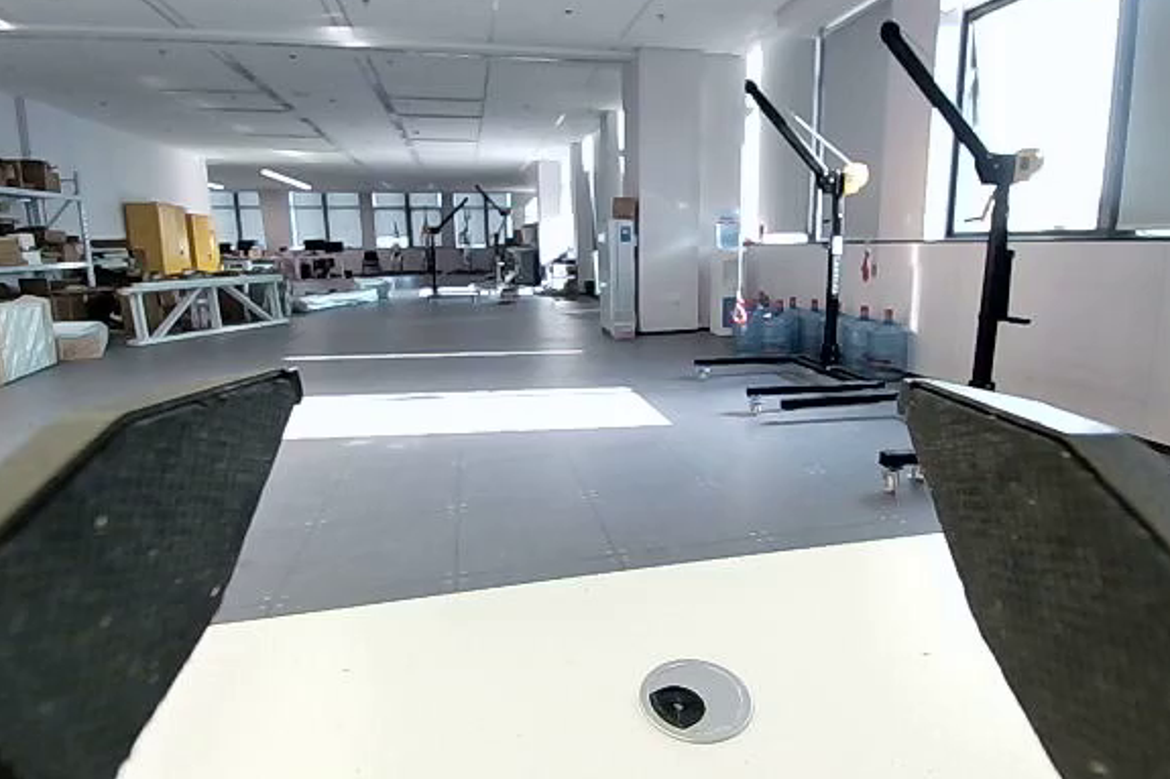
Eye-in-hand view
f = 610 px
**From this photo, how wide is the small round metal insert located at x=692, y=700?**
The physical width of the small round metal insert located at x=692, y=700 comes out to 5.7 centimeters.

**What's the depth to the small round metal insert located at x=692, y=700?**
The z-distance from the camera to the small round metal insert located at x=692, y=700 is 32.4 centimeters.

